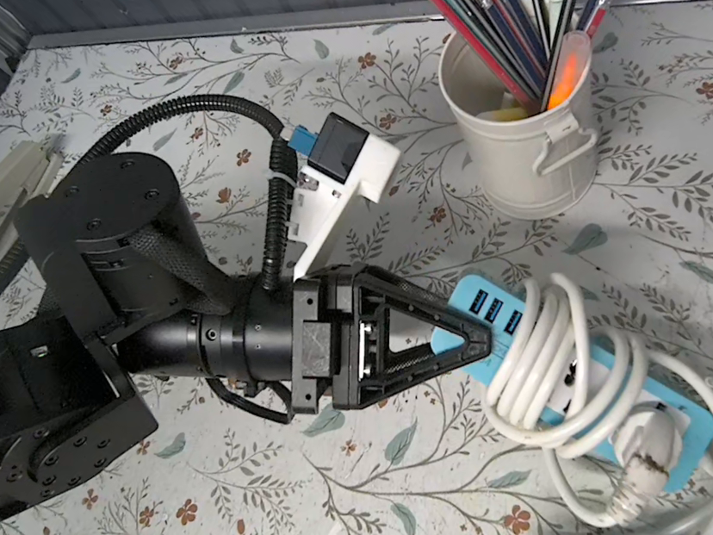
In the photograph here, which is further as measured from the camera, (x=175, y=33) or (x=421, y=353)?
(x=175, y=33)

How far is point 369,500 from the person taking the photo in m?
0.395

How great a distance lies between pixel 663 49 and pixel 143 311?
1.336 ft

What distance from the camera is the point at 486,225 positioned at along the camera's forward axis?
1.427 feet

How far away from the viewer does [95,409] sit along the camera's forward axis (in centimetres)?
29.8

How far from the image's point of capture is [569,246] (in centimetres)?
40.0

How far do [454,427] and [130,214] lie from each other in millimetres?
235

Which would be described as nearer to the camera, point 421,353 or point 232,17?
point 421,353

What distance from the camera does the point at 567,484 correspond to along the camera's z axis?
338mm

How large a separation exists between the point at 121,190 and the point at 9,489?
0.135 meters

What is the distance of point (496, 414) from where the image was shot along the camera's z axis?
0.309 meters

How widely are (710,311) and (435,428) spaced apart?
0.638ft

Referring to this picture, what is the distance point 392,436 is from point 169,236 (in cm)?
20.7

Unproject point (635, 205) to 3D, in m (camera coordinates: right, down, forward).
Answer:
(0.200, -0.042, 0.390)

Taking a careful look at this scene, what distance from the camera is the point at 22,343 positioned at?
0.298 metres

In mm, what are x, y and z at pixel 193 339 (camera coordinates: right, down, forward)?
(-81, 35, 315)

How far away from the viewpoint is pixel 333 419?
0.429 metres

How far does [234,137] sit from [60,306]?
0.336m

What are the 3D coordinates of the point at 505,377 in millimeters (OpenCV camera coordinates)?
(81, 55, 303)

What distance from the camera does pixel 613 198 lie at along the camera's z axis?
0.400m

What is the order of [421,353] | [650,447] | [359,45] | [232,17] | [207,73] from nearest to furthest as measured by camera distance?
[650,447] → [421,353] → [359,45] → [207,73] → [232,17]

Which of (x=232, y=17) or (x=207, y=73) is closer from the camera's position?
(x=207, y=73)

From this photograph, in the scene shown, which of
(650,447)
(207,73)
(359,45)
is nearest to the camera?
(650,447)
